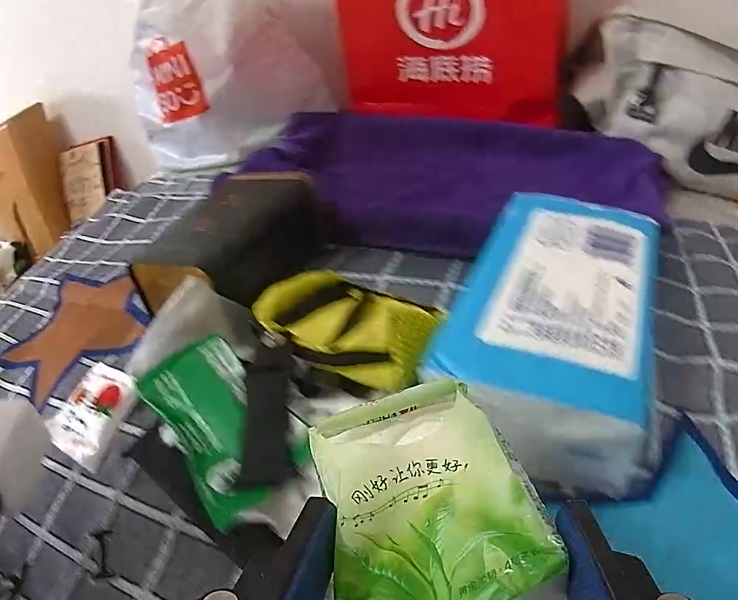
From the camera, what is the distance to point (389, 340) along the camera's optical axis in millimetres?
225

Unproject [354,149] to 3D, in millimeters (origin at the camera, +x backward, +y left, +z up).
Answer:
(-506, 19, 161)

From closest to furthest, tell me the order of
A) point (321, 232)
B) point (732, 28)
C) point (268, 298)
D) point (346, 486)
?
point (346, 486)
point (268, 298)
point (321, 232)
point (732, 28)

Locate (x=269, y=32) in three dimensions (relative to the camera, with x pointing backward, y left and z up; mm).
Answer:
(-467, 116, 291)

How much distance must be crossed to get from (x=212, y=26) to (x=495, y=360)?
447mm

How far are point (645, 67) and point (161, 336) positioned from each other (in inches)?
18.46

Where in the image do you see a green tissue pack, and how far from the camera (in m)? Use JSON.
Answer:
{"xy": [439, 520], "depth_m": 0.106}

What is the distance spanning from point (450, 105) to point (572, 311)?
35.7 cm

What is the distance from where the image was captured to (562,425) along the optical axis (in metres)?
0.167

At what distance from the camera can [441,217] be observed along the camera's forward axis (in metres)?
0.321

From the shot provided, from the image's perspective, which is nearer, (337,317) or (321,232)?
(337,317)

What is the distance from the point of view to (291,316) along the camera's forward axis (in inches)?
10.52

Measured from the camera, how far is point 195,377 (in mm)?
236

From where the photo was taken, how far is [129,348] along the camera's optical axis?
315 mm

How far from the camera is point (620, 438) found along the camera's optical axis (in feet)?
0.512

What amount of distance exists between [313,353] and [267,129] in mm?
368

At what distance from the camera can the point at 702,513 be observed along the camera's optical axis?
159mm

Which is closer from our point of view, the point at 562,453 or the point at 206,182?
the point at 562,453
